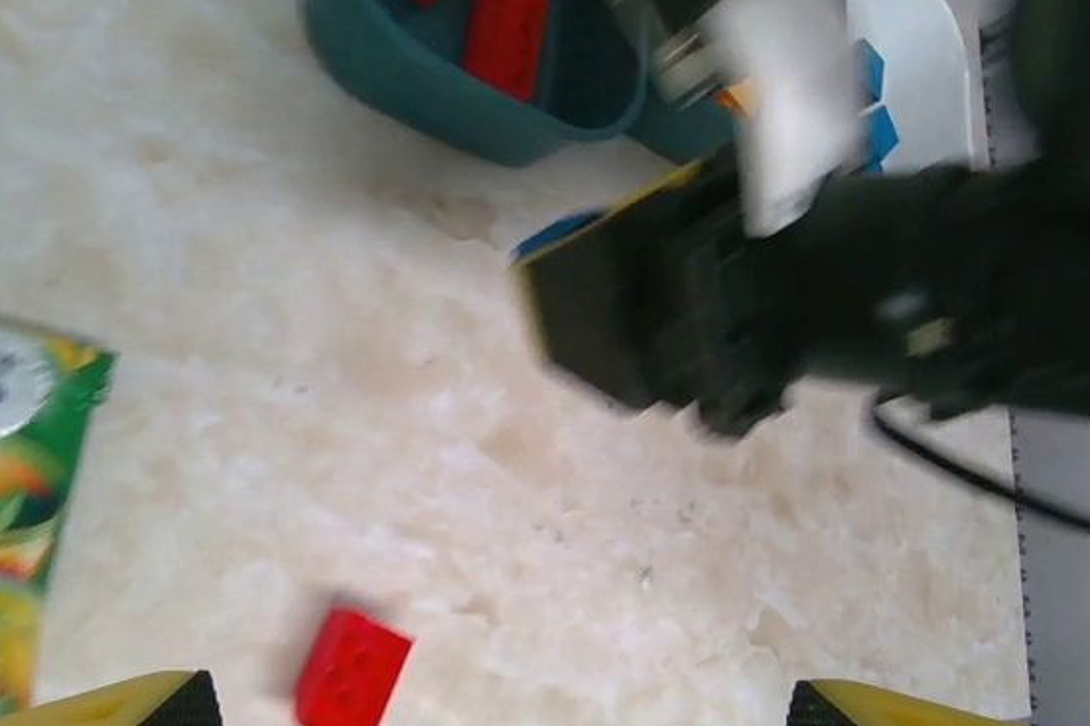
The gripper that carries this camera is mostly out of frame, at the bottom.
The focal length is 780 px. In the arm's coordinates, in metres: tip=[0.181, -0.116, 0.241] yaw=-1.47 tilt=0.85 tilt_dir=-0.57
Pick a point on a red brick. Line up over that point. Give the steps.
Red brick: pixel (355, 677)
Going straight down, the gripper lands at: (131, 611)
Offset right in the image ≈ 0.079 m
Offset up in the image ≈ -0.025 m
Image right, in the arm's axes = (cos(yaw), sin(yaw)) = (cos(-1.47), sin(-1.47)) = (0.101, -0.995)
Image up, in the arm's axes = (-sin(yaw), cos(yaw)) = (0.995, 0.101)
Move = offset right × image right + offset up × image up = 0.079 × (0.101, -0.995) + (-0.025) × (0.995, 0.101) = (-0.017, -0.081) m
Goal = tip + move = (0.181, -0.116) + (-0.017, -0.081) = (0.164, -0.197) m
Length of the move = √((-0.017)² + (-0.081)²) = 0.083 m
Lined up before moving (within 0.02 m)? 0.083 ≥ 0.02, so no
